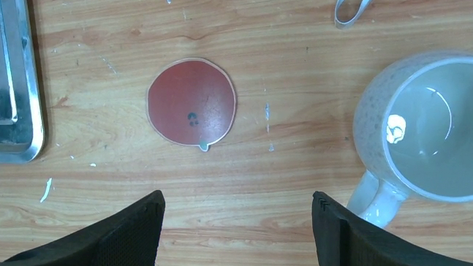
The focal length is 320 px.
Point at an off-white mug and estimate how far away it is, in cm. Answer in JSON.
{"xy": [449, 119], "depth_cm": 24.1}
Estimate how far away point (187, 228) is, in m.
0.314
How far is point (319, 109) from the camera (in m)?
0.267
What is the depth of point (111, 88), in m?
0.306
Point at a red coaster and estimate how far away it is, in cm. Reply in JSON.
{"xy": [191, 95], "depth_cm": 28.9}
